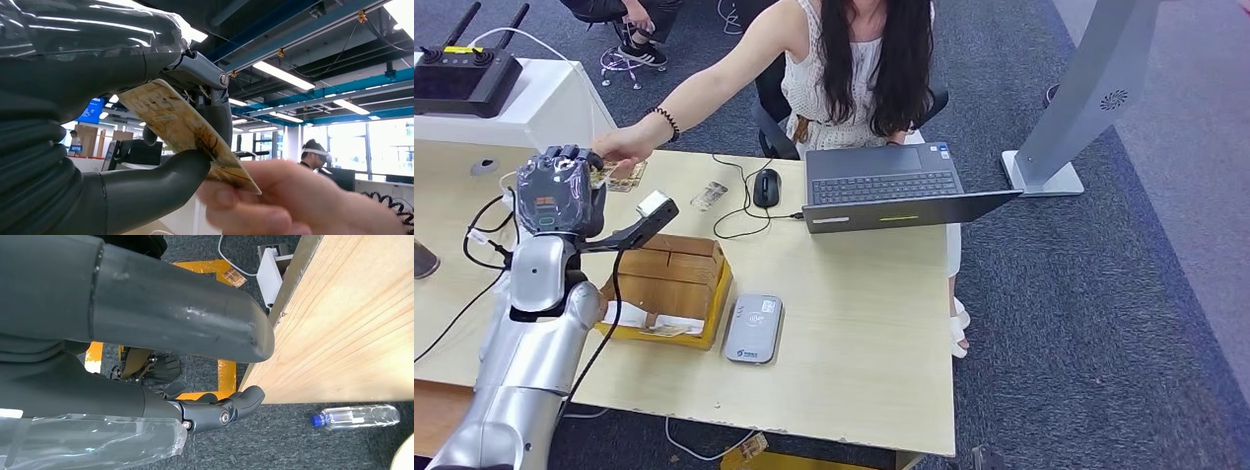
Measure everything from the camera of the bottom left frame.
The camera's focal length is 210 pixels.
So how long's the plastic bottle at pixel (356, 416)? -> 9in
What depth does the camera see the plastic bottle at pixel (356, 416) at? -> 22in
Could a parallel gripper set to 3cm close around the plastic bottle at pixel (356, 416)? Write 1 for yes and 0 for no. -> 0
